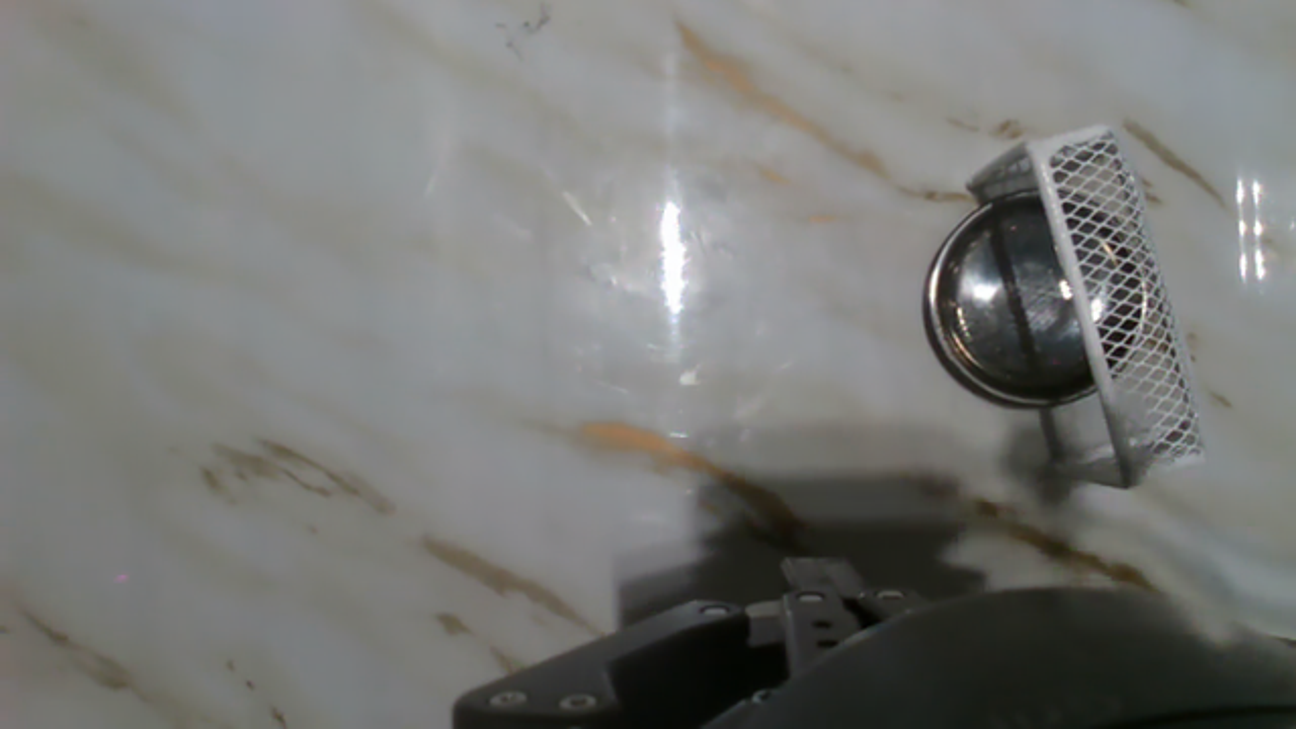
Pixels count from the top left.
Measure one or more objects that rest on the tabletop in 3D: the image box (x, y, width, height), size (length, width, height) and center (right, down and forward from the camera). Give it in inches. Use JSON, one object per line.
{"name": "white wire mesh basket", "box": [968, 126, 235, 360], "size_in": [4.5, 1.4, 2.6], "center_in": [5.9, -0.8, 12.3]}

